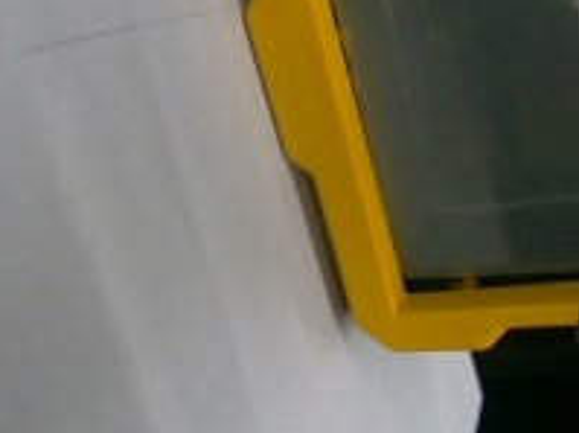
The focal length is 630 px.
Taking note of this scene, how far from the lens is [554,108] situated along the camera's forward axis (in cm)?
19.1

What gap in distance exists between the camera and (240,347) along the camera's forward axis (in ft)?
0.586

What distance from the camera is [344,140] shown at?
8.13 inches

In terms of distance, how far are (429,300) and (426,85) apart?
74 millimetres

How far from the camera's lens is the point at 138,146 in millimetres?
148

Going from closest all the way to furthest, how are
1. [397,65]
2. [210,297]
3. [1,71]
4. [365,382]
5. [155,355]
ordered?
[1,71], [155,355], [210,297], [397,65], [365,382]

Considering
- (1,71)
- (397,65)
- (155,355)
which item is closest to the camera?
(1,71)

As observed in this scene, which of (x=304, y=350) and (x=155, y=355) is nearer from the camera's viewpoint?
(x=155, y=355)

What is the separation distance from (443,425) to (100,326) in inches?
10.73

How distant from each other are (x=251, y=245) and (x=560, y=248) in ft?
0.314

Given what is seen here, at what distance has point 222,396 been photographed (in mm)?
167

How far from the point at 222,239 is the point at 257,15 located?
0.075 metres

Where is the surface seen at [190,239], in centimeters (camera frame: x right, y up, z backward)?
(-2.6, -0.6, -16.4)

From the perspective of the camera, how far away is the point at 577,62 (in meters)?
0.184

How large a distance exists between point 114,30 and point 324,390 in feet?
0.467

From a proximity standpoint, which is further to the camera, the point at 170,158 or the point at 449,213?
the point at 449,213

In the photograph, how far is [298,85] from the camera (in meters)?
0.205

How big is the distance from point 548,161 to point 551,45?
0.034 metres

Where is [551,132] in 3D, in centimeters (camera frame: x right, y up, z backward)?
(7.6, 2.5, -19.4)

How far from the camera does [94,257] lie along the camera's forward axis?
13.0cm

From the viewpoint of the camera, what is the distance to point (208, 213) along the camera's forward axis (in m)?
0.173

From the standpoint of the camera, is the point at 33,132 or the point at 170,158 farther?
the point at 170,158

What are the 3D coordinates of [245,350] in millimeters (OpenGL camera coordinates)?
(-13, -38, -182)
